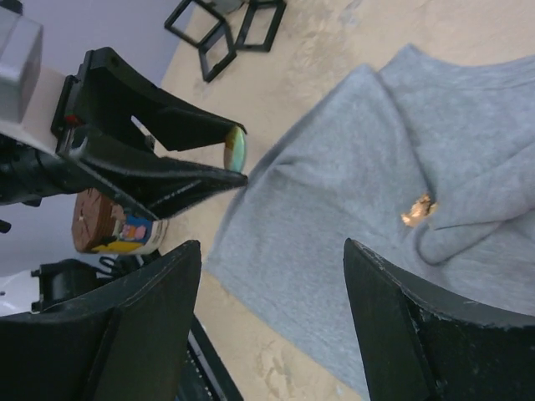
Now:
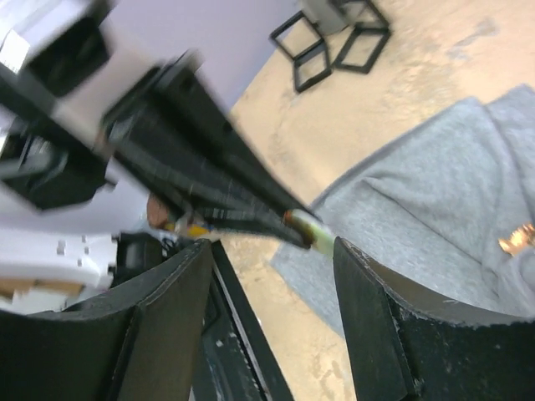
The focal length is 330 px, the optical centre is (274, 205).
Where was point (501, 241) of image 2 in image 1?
[402, 215]
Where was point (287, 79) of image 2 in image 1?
[196, 69]
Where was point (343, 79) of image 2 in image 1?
[247, 61]
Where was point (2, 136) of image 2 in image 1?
out of view
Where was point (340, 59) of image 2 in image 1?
[242, 39]
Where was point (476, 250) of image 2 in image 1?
[384, 226]
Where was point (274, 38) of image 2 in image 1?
[169, 27]
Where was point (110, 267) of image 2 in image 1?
[34, 304]
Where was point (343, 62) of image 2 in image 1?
[245, 41]
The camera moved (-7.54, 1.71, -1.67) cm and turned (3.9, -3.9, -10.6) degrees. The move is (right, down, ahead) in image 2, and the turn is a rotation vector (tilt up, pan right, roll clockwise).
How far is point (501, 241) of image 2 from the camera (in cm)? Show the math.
In image 1: (402, 215)
Lens distortion: small
With the camera's turn undone = (402, 215) rotated by (-3.9, 3.9, 10.6) degrees = (423, 264)
Shift in x = 423 - 501 = -78 px
Pixels from centre = 423 - 274 = 149 px
Depth = (focal length * move right - pixels from centre * move ahead) / shift = (330 * (-7.54) - 149 * (-1.67)) / (-78) = (-2488.2 - (-248.83)) / (-78) = -2239.37 / (-78) = 28.7 cm
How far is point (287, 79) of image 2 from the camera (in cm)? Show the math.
In image 1: (196, 69)
Lens distortion: small
With the camera's turn undone = (196, 69) rotated by (-3.9, 3.9, 10.6) degrees = (244, 86)
Shift in x = 244 - 287 = -43 px
Pixels from centre = 244 - 274 = -30 px
Depth = (focal length * move right - pixels from centre * move ahead) / shift = (330 * (-7.54) - (-30) * (-1.67)) / (-43) = (-2488.2 - 50.1) / (-43) = -2538.3 / (-43) = 59.0 cm
